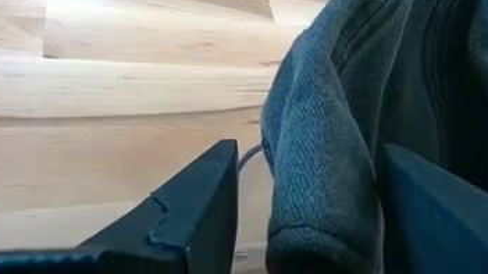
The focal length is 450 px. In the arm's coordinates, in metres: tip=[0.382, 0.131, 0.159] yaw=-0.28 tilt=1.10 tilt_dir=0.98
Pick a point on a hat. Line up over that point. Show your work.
Hat: pixel (314, 234)
Going straight down, the gripper lands at: (315, 162)
Gap right in the image ≈ -0.004 m
Gap up in the image ≈ -0.020 m
Image right, in the arm's axes = (cos(yaw), sin(yaw)) = (cos(-0.28), sin(-0.28)) = (0.961, -0.276)
Image up, in the arm's axes = (-sin(yaw), cos(yaw)) = (0.276, 0.961)
Move = gap right × image right + gap up × image up = -0.004 × (0.961, -0.276) + (-0.020) × (0.276, 0.961) = (-0.009, -0.018) m
Target = tip + move = (0.382, 0.131) + (-0.009, -0.018) = (0.373, 0.113) m
Distance to move = √((-0.009)² + (-0.018)²) = 0.02012 m
Already lined up (within 0.02 m)? 0.02012 ≥ 0.02, so no
